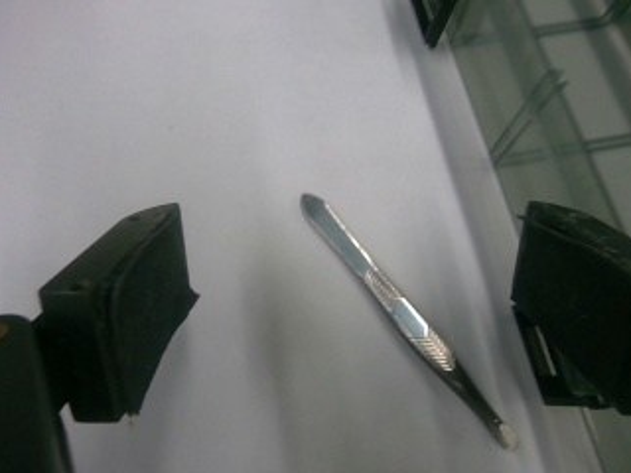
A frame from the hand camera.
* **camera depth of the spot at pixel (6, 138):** 5.4 inches
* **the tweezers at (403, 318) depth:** 4.7 inches
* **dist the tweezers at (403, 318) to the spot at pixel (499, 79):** 2.8 inches
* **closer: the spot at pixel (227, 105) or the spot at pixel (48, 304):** The spot at pixel (48, 304)
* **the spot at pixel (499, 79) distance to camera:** 4.7 inches
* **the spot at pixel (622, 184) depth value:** 5.2 inches
